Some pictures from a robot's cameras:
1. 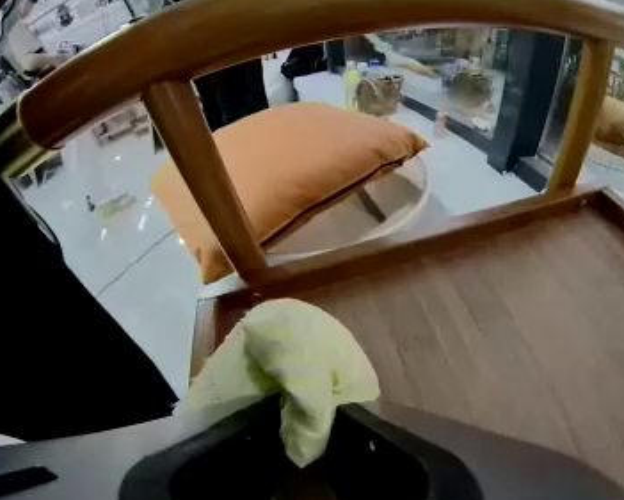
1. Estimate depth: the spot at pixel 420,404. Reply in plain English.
The camera sees the spot at pixel 420,404 at a depth of 9.6 centimetres.
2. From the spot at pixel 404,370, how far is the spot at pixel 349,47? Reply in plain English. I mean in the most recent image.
The vector from the spot at pixel 404,370 to the spot at pixel 349,47 has a length of 207.5 centimetres.
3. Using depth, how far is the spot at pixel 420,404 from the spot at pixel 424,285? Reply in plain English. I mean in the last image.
A straight line from the spot at pixel 420,404 to the spot at pixel 424,285 would be 6.1 centimetres long.
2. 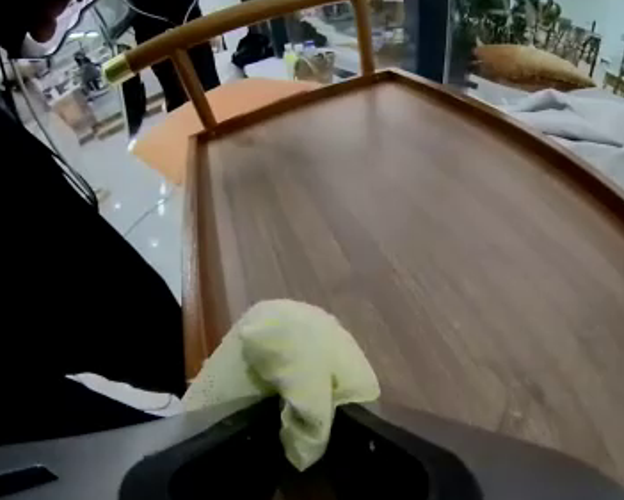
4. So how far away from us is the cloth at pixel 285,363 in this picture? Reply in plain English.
The cloth at pixel 285,363 sits 9.1 centimetres from the camera.
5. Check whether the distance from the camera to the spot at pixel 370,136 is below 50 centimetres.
yes
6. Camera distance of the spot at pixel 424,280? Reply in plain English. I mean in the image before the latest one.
The camera sees the spot at pixel 424,280 at a depth of 13.7 centimetres.
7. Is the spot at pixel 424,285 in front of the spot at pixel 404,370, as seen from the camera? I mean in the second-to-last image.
no
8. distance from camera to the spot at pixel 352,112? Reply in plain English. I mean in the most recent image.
The estimated depth of the spot at pixel 352,112 from the camera is 28.7 centimetres.
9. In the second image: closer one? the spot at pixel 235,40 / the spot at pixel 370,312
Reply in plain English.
Measured from the camera, the closer of the spot at pixel 235,40 and the spot at pixel 370,312 is the spot at pixel 370,312.
